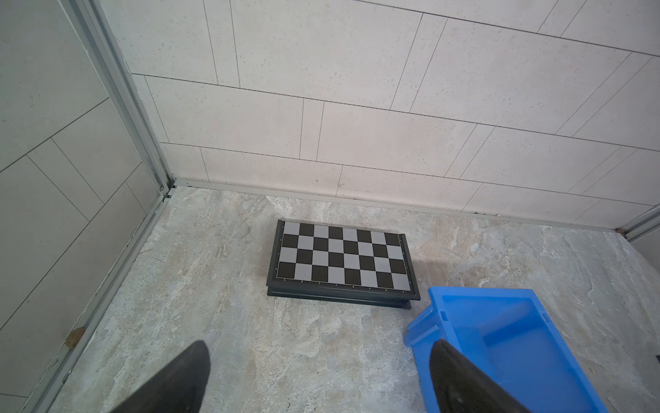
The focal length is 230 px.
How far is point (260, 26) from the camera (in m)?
0.338
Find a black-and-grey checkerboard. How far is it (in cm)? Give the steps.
Location: (338, 255)
Endpoints: (280, 249), (404, 263)
Apparent span = √((404 − 280)² + (263 − 249)²) = 125 px
Physical span ≈ 21.7 cm
Distance from the camera = focal length × physical span ÷ apparent span = 230 × 21.7 ÷ 125 = 39.9 cm
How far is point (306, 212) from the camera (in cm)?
49.7
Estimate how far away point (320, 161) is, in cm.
50.0
